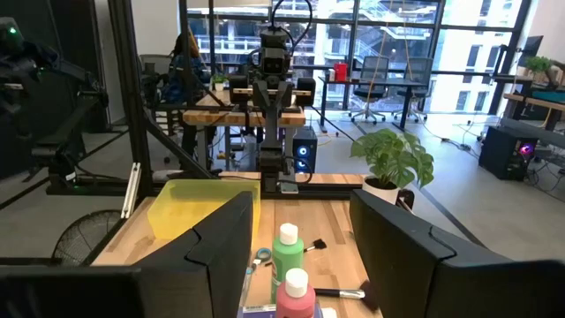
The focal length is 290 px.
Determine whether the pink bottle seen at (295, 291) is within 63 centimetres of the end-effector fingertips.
Yes

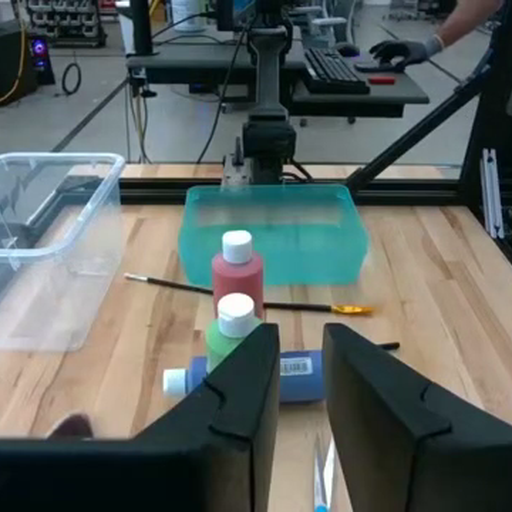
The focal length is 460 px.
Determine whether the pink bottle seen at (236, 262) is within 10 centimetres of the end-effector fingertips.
No

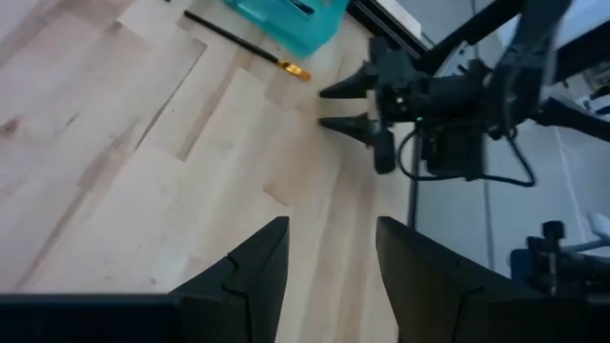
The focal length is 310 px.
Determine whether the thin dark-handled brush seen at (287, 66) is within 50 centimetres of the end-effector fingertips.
Yes

